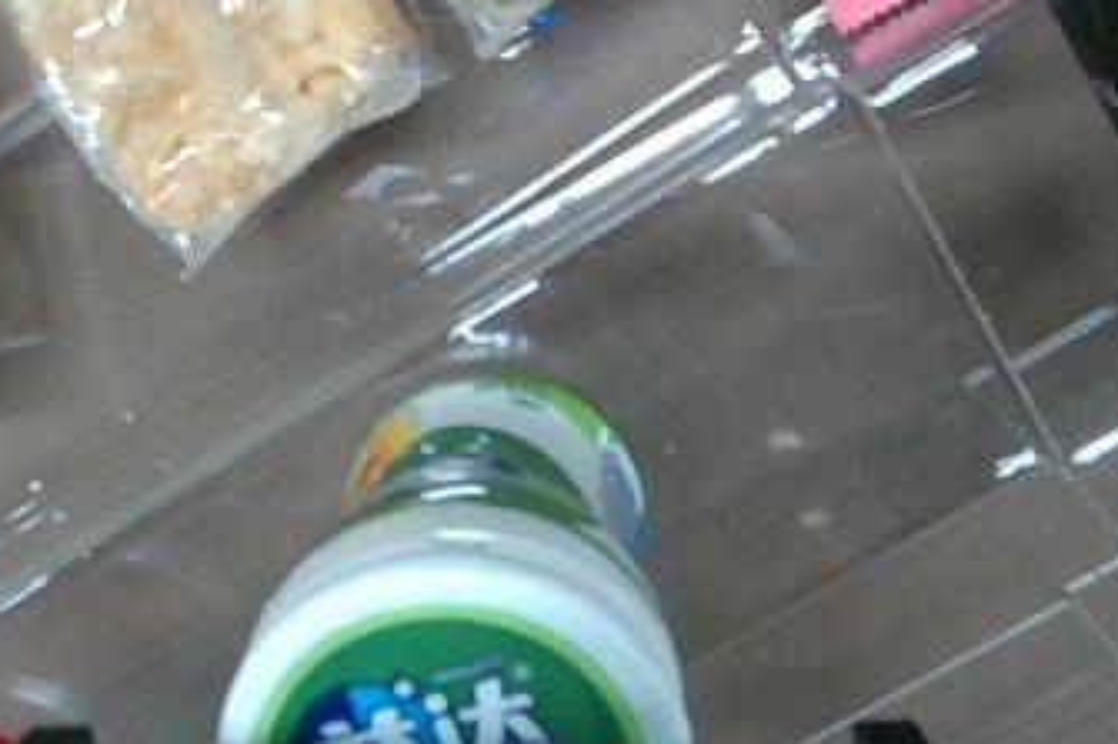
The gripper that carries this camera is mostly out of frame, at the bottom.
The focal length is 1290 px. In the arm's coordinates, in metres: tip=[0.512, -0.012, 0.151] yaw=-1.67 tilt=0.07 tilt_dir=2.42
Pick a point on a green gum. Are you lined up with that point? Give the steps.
Green gum: at (458, 735)
Going straight down, the gripper lands at: (488, 737)
Offset right in the picture ≈ -0.002 m
Offset up in the picture ≈ 0.006 m
Picture right, in the arm's axes = (cos(yaw), sin(yaw)) = (cos(-1.67), sin(-1.67)) = (-0.099, -0.995)
Picture up, in the arm's axes = (-sin(yaw), cos(yaw)) = (0.995, -0.099)
Move = offset right × picture right + offset up × picture up = -0.002 × (-0.099, -0.995) + 0.006 × (0.995, -0.099) = (0.006, 0.001) m
Target = tip + move = (0.512, -0.012) + (0.006, 0.001) = (0.518, -0.011) m
Distance to move = √(0.006² + 0.001²) = 0.006 m
Lined up (within 0.02 m)? 0.006 < 0.02, so yes
